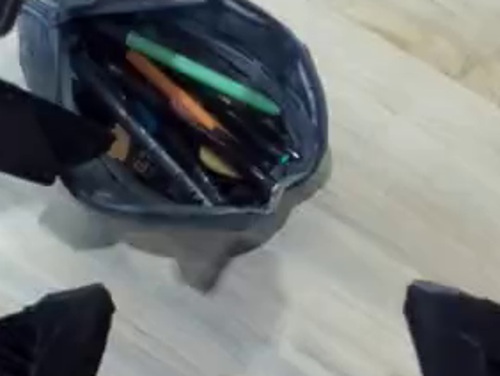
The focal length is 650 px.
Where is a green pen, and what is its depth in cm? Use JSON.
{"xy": [203, 71], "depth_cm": 42.6}
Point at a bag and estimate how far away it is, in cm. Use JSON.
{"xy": [289, 114], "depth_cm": 41.2}
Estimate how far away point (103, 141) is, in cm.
36.9
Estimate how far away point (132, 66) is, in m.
0.437
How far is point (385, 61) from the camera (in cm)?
47.5
